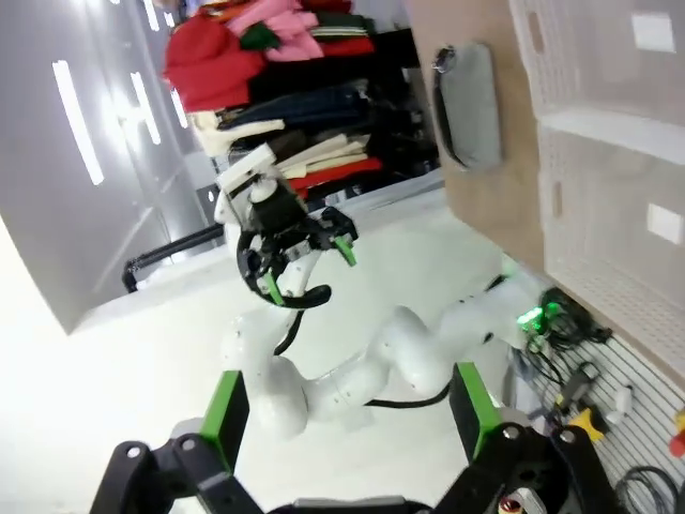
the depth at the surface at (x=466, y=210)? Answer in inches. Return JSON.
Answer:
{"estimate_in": 32.7}
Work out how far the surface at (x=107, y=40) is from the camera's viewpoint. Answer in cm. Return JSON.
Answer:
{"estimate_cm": 325.0}
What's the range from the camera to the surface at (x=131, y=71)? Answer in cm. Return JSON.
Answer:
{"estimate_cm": 396.1}
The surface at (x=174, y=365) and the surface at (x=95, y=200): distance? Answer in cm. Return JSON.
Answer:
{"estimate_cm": 154.1}
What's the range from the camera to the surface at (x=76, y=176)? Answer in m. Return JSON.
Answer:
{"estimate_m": 2.248}
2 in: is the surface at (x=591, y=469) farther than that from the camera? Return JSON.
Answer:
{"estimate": true}
